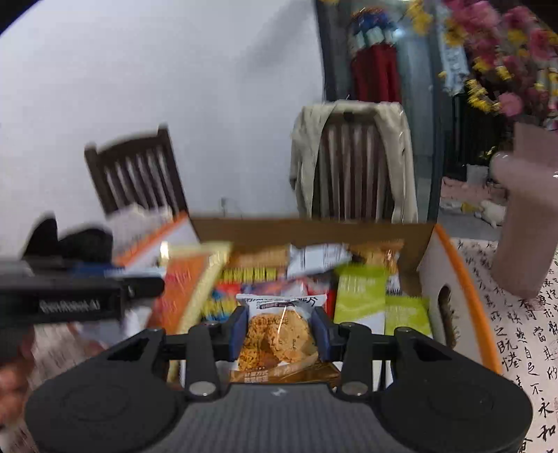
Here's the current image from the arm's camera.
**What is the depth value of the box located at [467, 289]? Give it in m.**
0.155 metres.

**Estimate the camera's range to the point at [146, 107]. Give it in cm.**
81.8 centimetres.

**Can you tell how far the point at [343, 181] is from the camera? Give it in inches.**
42.1 inches.

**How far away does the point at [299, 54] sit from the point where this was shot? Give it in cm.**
127.1 centimetres.

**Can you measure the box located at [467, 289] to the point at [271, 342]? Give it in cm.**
15.0 centimetres.

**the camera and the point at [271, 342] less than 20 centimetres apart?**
Yes.

